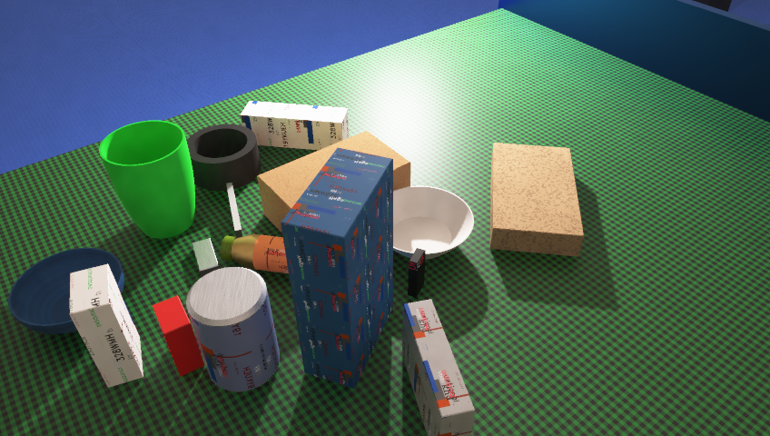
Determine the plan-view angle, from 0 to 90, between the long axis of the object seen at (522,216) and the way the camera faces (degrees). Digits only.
8
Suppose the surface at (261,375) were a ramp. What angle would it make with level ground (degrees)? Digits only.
90
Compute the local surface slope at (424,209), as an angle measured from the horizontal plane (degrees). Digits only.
50
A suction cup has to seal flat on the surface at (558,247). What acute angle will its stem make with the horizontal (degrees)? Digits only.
0
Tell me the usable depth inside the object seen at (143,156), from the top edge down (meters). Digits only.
0.123
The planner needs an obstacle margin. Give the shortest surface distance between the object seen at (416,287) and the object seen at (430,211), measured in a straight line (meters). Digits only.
0.008
